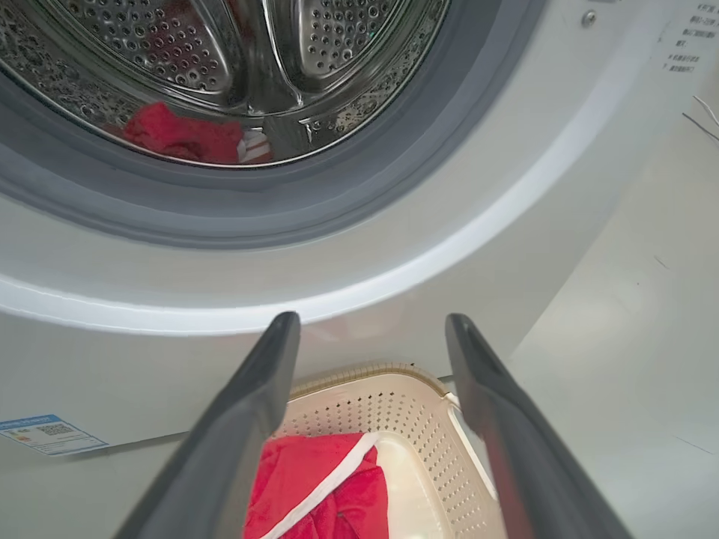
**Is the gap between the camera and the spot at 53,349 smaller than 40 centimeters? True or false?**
true

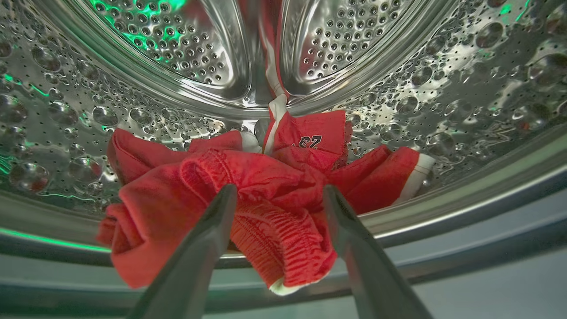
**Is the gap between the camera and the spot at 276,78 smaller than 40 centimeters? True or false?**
true

